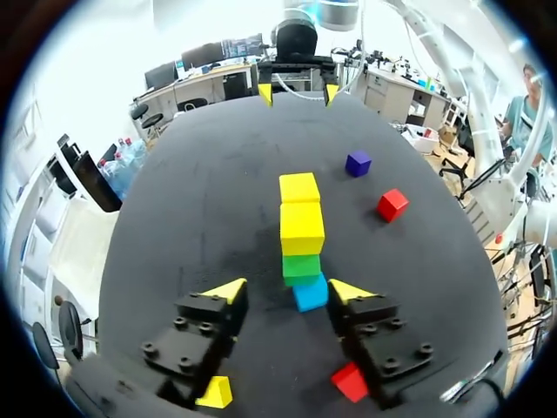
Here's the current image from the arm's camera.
Along the camera's viewing axis, pixel (288, 253) is 14 cm out.
Looking at the blue cube located at (311, 293) and pixel (259, 302), the camera sits closer to the blue cube located at (311, 293).
The depth of pixel (335, 185) is 28 cm.
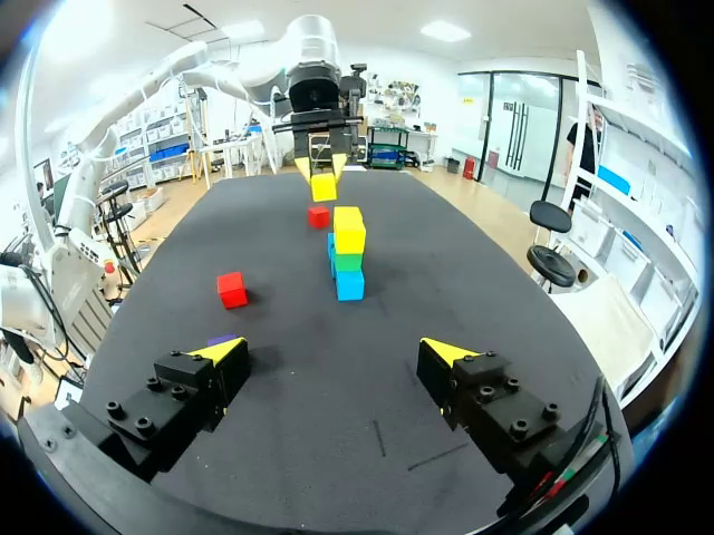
Along the camera's viewing axis, pixel (174, 317) is 24 cm out.
Looking at pixel (463, 114) and pixel (358, 313), the camera sits closer to pixel (358, 313).
The depth of pixel (350, 62) is 314 cm.
